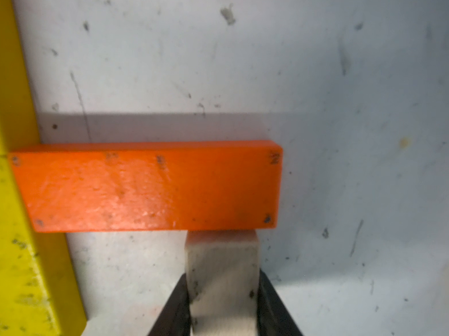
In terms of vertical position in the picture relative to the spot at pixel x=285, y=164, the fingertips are further down.
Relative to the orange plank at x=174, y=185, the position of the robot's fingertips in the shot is lower.
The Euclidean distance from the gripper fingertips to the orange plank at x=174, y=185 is 0.057 m.
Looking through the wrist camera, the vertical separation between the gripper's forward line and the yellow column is 0.025 m up.
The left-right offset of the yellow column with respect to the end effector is 0.078 m to the left.
